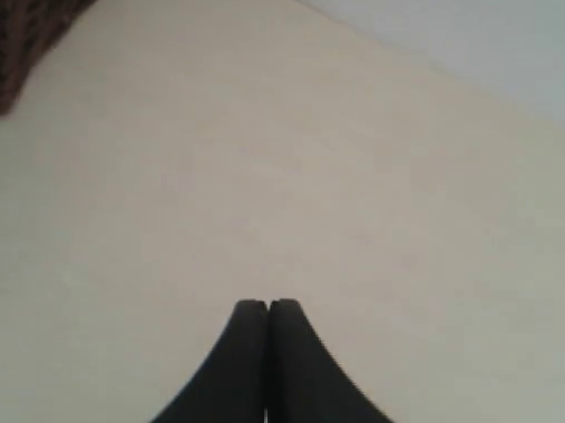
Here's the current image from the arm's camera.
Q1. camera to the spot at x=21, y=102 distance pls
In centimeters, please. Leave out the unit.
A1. 38.1

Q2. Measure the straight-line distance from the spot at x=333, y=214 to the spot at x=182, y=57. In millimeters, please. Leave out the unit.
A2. 183

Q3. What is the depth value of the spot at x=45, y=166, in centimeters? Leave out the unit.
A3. 36.2

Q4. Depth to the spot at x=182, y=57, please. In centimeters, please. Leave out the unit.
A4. 45.0

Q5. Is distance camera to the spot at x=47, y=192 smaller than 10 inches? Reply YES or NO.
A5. NO

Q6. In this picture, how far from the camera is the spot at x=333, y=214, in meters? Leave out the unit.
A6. 0.408

